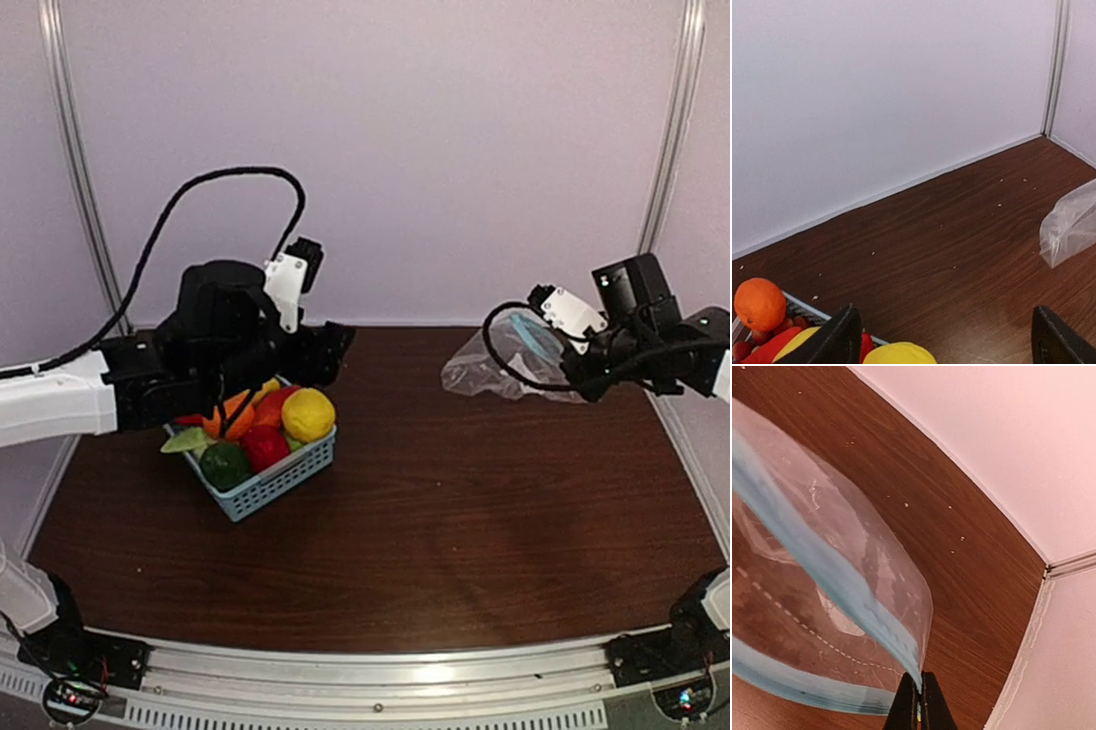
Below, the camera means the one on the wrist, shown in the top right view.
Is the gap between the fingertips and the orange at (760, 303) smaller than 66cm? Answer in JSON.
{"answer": true}

